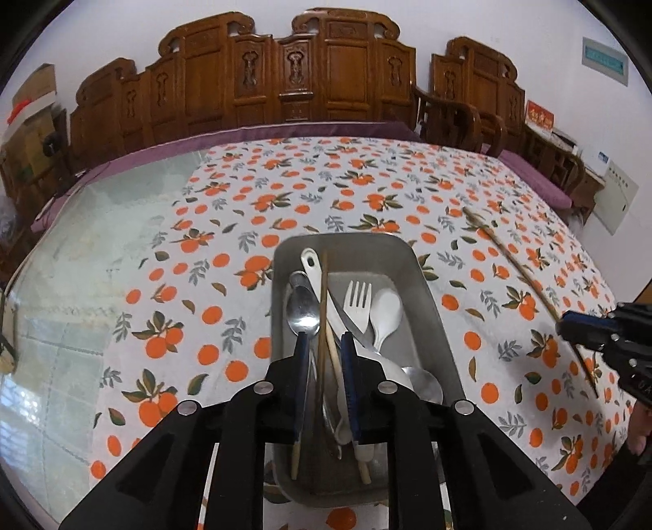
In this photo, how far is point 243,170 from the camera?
42.7 centimetres

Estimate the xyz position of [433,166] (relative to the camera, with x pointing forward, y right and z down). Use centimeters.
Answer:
(47.5, 23.7, -24.3)

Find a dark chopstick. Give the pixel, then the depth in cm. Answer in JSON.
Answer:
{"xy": [324, 302], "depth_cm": 21.2}

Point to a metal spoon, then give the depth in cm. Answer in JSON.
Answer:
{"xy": [302, 312], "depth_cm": 20.6}

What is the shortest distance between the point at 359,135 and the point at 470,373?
98.0 cm

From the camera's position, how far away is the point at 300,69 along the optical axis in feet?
2.869

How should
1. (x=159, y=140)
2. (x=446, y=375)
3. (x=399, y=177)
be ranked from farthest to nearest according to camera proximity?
1. (x=159, y=140)
2. (x=399, y=177)
3. (x=446, y=375)

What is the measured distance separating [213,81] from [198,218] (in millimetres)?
1072

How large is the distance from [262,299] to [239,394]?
0.171 metres

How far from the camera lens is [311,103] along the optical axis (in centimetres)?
98.1

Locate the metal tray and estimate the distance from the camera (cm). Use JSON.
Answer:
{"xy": [415, 291], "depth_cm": 21.1}

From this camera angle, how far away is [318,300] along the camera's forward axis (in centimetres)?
21.4

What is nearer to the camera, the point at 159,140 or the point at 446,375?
the point at 446,375

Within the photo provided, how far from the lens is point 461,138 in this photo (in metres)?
0.677

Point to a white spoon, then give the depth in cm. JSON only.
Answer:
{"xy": [385, 312], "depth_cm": 21.6}

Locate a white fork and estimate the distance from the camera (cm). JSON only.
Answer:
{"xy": [357, 303], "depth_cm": 22.2}

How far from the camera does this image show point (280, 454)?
0.124m

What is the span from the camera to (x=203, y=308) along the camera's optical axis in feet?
0.759

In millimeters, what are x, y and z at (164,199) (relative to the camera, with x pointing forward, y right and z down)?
(371, -291, -141)

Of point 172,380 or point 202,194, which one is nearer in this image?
point 172,380

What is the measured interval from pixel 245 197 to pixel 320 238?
200 mm

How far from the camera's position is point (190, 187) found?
39.0cm
